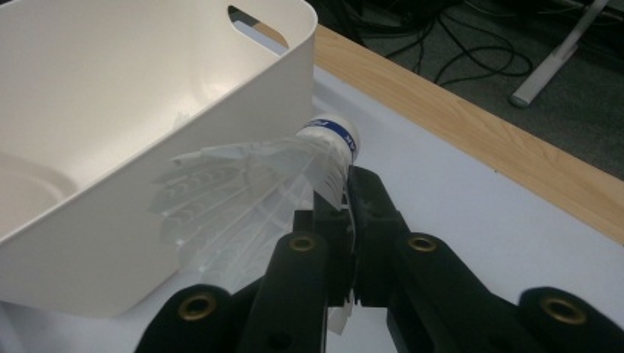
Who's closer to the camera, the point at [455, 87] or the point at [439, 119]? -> point at [439, 119]
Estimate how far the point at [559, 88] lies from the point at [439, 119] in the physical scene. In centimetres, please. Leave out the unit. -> 127.7
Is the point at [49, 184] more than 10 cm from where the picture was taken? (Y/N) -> Y
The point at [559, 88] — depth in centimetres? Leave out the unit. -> 129.5
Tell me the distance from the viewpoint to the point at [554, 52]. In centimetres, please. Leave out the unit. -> 136.0
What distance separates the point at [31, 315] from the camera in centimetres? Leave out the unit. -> 25.2
